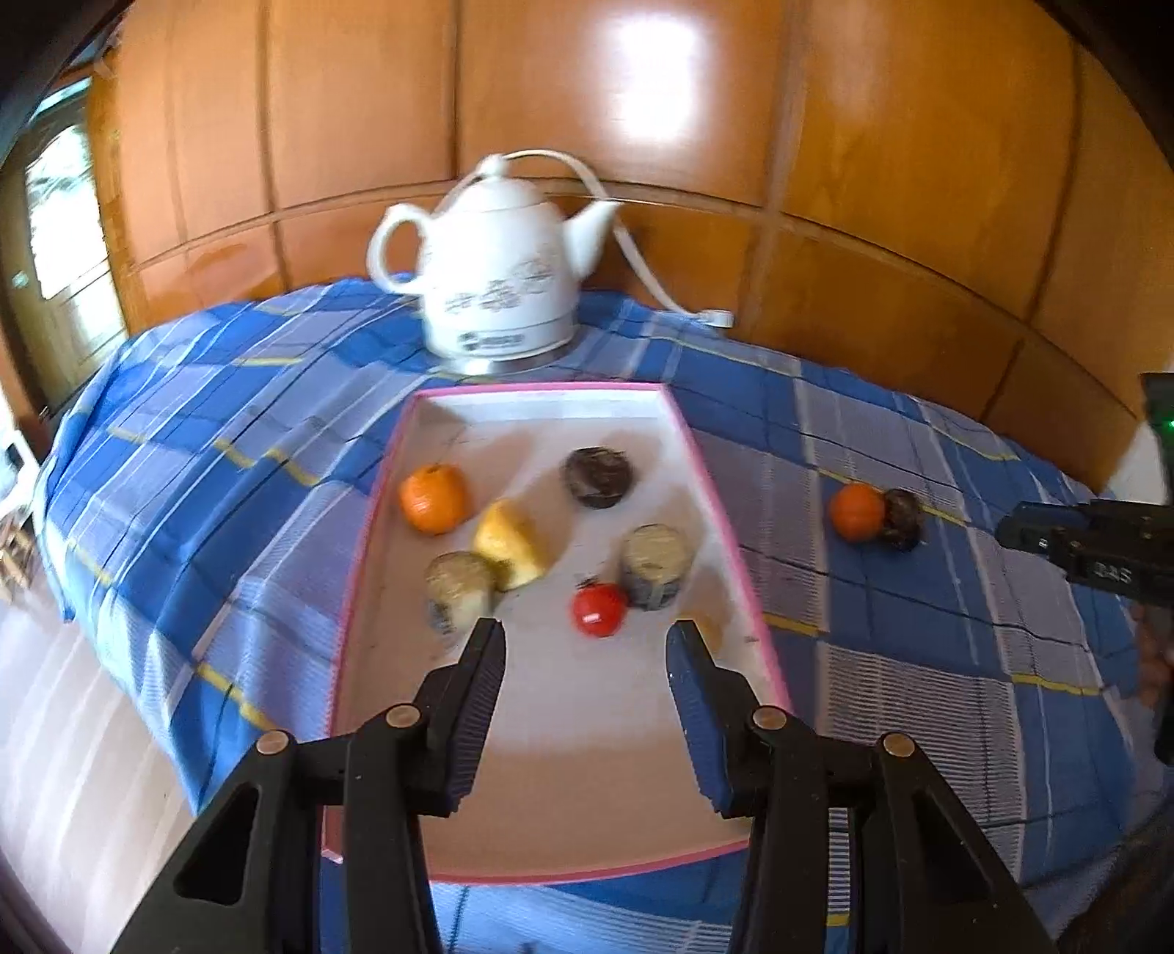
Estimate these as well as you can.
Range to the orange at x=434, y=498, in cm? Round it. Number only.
24
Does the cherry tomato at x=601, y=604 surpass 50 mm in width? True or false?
False
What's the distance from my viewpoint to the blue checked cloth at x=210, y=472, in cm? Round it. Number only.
27
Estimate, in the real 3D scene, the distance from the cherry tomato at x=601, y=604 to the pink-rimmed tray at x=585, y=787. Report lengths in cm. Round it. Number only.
8
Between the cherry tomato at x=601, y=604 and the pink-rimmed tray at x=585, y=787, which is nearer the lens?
pink-rimmed tray
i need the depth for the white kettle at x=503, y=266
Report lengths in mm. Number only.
325
